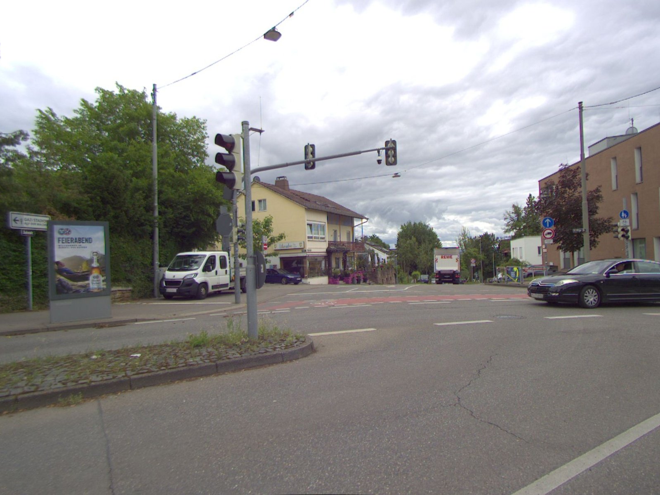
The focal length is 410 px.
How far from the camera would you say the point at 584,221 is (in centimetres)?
2780

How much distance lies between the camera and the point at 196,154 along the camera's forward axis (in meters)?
25.0

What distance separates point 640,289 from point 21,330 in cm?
1673

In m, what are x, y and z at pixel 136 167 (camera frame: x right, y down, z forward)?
(-9.87, -3.91, 20.65)

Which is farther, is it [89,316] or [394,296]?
[394,296]

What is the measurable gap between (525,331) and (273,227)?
34028 mm

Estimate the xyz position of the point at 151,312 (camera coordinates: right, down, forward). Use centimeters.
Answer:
(-537, 187, 1215)

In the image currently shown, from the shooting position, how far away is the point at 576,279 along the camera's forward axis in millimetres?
12411

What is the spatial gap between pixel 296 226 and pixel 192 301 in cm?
2402

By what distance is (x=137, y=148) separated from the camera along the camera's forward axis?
22.5 m

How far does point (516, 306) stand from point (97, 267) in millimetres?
11809

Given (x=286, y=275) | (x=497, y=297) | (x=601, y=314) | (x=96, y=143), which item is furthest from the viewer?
(x=286, y=275)

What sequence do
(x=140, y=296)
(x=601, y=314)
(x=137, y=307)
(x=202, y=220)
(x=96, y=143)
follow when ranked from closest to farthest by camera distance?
(x=601, y=314)
(x=137, y=307)
(x=140, y=296)
(x=202, y=220)
(x=96, y=143)

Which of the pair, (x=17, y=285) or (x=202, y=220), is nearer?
(x=17, y=285)

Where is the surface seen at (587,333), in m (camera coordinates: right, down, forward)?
(4.90, 1.57, 7.79)

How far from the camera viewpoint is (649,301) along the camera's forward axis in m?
12.9

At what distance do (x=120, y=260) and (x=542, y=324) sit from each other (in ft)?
54.3

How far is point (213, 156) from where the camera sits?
633cm

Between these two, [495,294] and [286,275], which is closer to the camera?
[495,294]

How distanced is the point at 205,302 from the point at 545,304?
1146cm

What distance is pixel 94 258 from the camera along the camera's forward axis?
1090cm

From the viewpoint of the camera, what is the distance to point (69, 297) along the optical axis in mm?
10454

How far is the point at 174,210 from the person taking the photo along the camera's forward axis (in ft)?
67.6
